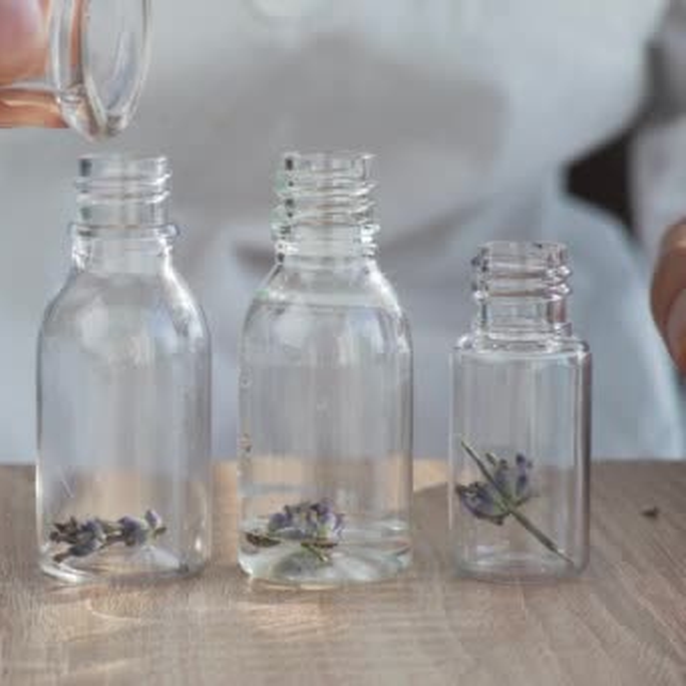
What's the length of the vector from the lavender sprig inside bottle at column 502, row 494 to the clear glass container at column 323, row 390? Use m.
Roughly 0.04 m in a straight line.
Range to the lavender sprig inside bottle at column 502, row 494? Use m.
Close to 0.57 m.
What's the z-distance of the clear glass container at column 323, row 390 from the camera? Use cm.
Close to 57 cm.
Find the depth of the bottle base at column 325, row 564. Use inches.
I'd say 22 in.
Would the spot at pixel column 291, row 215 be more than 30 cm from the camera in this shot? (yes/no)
Yes
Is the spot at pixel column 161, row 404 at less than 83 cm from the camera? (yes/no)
Yes
